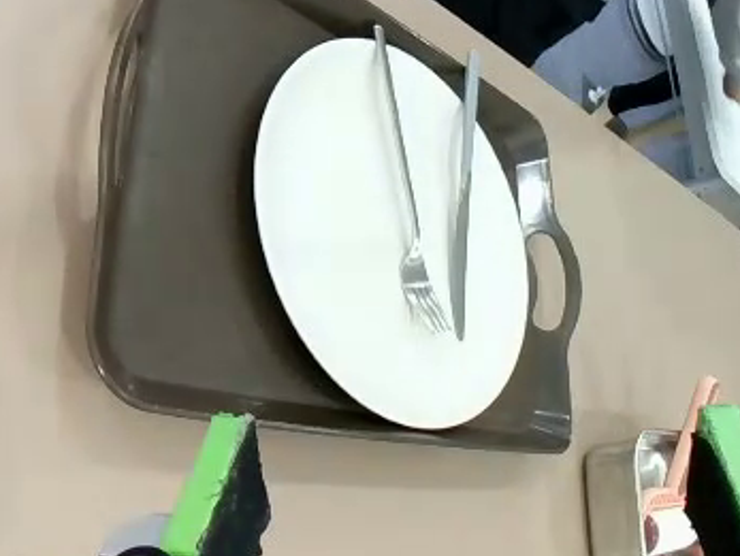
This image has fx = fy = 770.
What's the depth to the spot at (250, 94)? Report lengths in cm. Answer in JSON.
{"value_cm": 43.9}

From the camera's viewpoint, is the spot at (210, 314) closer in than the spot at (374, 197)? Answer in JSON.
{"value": true}

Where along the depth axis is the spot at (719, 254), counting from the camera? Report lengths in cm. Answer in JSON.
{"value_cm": 103.2}

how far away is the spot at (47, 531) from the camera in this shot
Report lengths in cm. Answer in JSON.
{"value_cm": 30.4}

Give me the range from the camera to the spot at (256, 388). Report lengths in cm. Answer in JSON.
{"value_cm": 40.1}

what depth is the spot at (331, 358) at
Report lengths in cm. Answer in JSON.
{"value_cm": 41.7}

